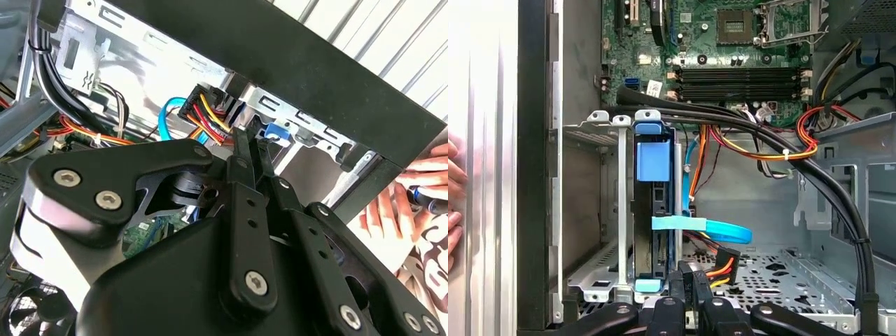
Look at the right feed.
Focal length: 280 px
Let me know the depth of the disk at pixel column 652, row 211.
[a] 29 centimetres
[b] 19 centimetres

b

Let me know the depth of the spot at column 755, row 323.
[a] 29 centimetres
[b] 17 centimetres
[c] 48 centimetres
[d] 10 centimetres

d

Let me know the depth of the spot at column 594, row 273.
[a] 22 centimetres
[b] 10 centimetres
[c] 45 centimetres
[d] 95 centimetres

a

Let me know the depth of the spot at column 844, row 146.
[a] 25 centimetres
[b] 53 centimetres

a

Let me know the depth of the spot at column 832, row 49.
[a] 16 centimetres
[b] 32 centimetres

b

Let me know the depth of the spot at column 779, row 225.
[a] 73 centimetres
[b] 34 centimetres

b

distance from camera to the spot at column 840, row 86?
[a] 257 centimetres
[b] 30 centimetres
[c] 62 centimetres
[d] 126 centimetres

b

